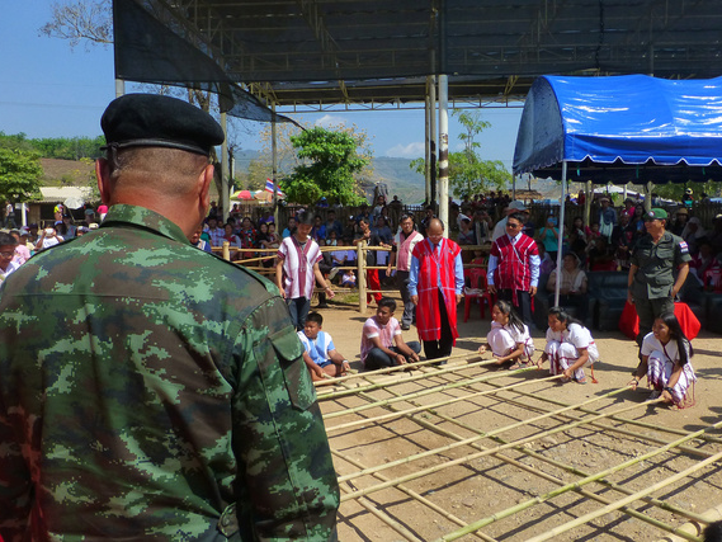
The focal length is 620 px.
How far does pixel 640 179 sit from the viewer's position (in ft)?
35.0

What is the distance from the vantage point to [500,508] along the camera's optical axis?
10.9ft

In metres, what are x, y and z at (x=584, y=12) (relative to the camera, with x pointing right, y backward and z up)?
(3.85, -10.57, 4.47)

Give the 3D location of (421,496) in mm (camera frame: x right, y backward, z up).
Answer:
(325, -3282, -1202)

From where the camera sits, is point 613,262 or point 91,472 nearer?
point 91,472

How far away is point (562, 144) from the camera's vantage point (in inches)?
267

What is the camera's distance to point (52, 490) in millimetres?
1101

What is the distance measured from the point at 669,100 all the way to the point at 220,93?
6.67 meters

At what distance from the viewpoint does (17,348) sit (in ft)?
3.64

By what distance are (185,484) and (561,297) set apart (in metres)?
7.55

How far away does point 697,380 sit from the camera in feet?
17.7

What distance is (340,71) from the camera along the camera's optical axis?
10552 mm

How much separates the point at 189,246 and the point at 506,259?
632 cm

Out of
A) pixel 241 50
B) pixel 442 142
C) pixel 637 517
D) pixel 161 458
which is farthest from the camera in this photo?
pixel 241 50

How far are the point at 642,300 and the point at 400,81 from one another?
1108 centimetres

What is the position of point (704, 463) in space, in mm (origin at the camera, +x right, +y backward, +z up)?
(1883, -3337, -1056)

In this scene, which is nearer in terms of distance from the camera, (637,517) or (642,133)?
(637,517)

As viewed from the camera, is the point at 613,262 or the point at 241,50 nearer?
the point at 613,262

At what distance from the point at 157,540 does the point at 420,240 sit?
19.3 feet

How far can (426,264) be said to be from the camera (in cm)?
598

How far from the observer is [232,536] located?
43.8 inches

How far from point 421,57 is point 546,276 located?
18.7 ft

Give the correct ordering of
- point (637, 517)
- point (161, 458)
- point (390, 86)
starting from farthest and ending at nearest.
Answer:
point (390, 86)
point (637, 517)
point (161, 458)
